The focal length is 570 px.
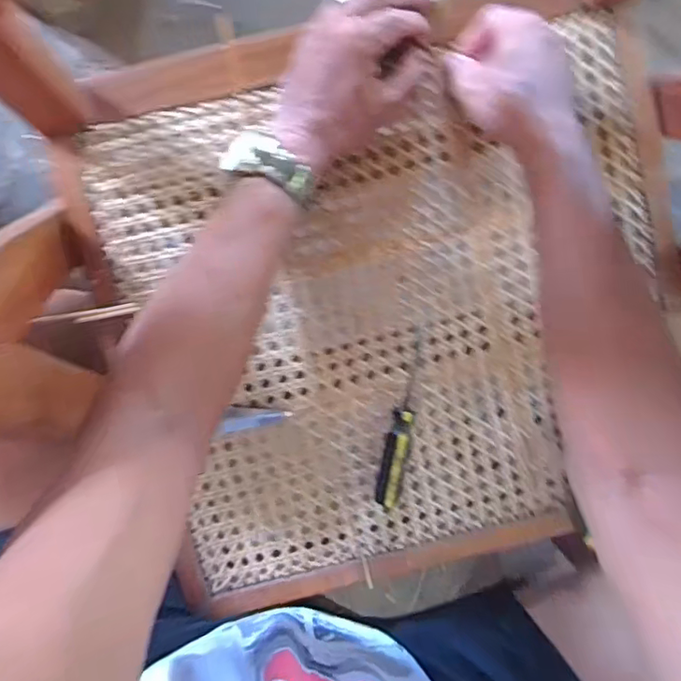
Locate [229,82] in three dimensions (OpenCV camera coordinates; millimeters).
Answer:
(-89, -207, 458)

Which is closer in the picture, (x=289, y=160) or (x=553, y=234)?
(x=553, y=234)

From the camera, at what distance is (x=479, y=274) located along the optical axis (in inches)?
19.56

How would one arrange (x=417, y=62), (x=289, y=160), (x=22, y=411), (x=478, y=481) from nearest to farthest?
(x=22, y=411) < (x=289, y=160) < (x=417, y=62) < (x=478, y=481)

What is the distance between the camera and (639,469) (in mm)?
325

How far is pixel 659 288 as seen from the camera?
50.2cm

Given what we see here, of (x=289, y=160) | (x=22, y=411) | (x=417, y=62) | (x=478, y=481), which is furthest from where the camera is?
(x=478, y=481)

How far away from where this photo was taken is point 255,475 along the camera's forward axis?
1.668ft

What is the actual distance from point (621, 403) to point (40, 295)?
0.398m

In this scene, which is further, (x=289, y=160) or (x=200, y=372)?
(x=289, y=160)

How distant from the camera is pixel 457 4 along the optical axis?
45.7 centimetres

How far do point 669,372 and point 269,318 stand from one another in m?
0.302

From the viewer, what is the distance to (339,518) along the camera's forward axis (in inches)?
20.31

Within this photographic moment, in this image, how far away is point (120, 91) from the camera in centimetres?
46.1

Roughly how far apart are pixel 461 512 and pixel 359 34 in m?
0.404

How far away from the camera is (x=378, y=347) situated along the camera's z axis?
49.9 cm

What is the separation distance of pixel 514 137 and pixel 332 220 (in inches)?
6.30

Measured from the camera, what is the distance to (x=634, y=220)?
494 mm

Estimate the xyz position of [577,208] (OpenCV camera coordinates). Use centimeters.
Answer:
(14.8, -8.3, 35.6)

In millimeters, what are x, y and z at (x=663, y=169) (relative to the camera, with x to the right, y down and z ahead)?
(276, -146, 486)

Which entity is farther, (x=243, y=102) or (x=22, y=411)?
(x=243, y=102)

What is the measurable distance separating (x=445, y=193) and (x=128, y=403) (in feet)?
1.017

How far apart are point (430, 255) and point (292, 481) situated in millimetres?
234
